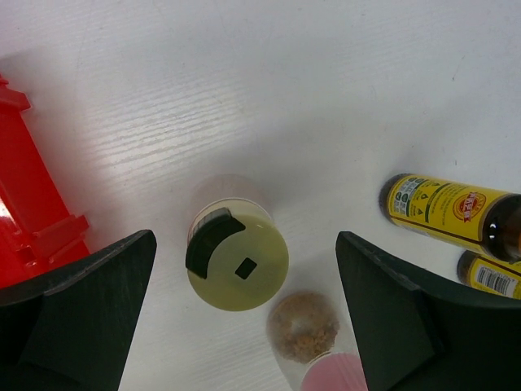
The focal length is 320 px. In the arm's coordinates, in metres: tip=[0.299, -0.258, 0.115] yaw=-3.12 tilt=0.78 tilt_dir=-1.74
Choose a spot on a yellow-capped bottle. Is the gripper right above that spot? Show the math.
Yellow-capped bottle: at (238, 265)
Spot straight below the gripper: (245, 236)
Gap right in the picture ≈ -0.005 m
Gap up in the picture ≈ -0.009 m
Picture right, in the arm's axes = (cos(yaw), sin(yaw)) = (cos(-3.12), sin(-3.12)) = (-1.000, -0.022)
Picture up, in the arm's axes = (-sin(yaw), cos(yaw)) = (0.022, -1.000)
Move = gap right × picture right + gap up × picture up = -0.005 × (-1.000, -0.022) + (-0.009) × (0.022, -1.000) = (0.005, 0.009) m
New position = tip + move = (0.299, -0.258) + (0.005, 0.009) = (0.304, -0.249) m
Length of the move = √(0.005² + 0.009²) = 0.010 m
Lined up (within 0.02 m)? 0.010 < 0.02, so yes
